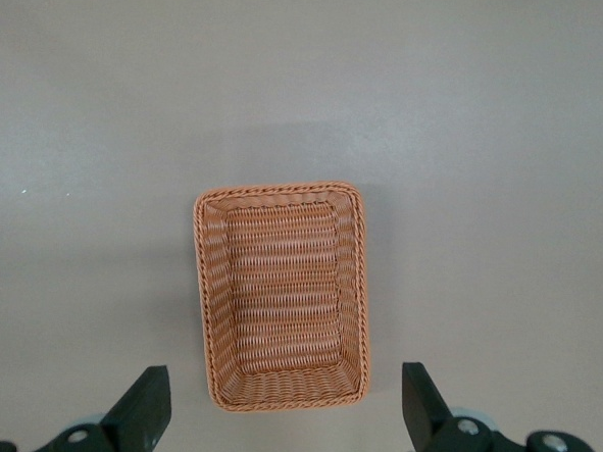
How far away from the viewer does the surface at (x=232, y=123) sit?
~61.1 cm
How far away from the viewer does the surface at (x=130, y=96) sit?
~60.9 cm
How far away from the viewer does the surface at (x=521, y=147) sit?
~60.4 cm
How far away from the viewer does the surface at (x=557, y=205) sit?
~61.3 cm
